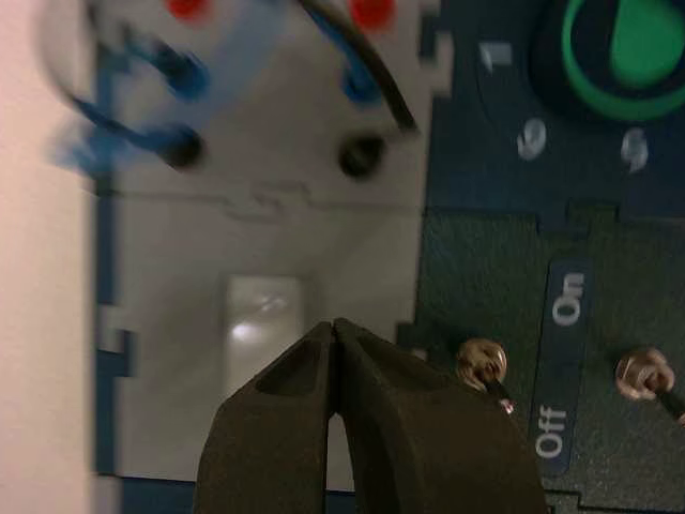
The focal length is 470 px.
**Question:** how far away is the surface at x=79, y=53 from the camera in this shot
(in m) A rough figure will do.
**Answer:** Approx. 0.22 meters.

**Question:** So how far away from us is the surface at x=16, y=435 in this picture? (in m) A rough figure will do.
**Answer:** Approx. 0.24 meters.

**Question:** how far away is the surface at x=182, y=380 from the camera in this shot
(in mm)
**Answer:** Approx. 237 millimeters.

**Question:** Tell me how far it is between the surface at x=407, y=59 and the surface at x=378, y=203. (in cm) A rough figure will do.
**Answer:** Approx. 7 centimeters.

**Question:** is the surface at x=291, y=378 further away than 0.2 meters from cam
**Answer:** No.

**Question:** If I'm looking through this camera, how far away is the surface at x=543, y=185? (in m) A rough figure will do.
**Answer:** Approx. 0.23 meters.

